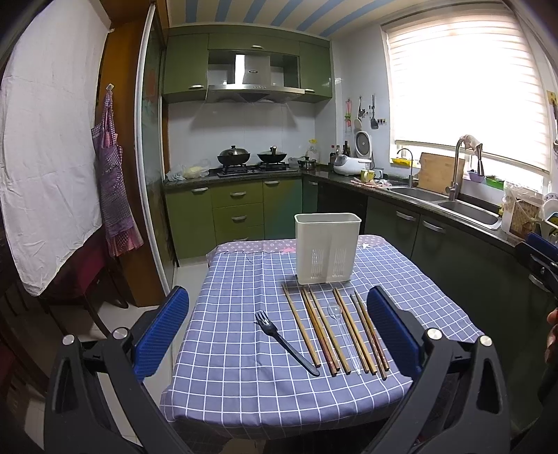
Depth comparison between the white slotted utensil holder at x=327, y=248 and the black fork at x=284, y=342: which is farther? Answer: The white slotted utensil holder
Before the grasp: does the white slotted utensil holder at x=327, y=248 fit within a 20 cm grip aperture? (Y/N) Answer: Y
Find the real distance, not the image one, between the black fork at x=284, y=342 and the blue checked cloth at x=244, y=367. A rough figure will do. Answer: About 8 cm
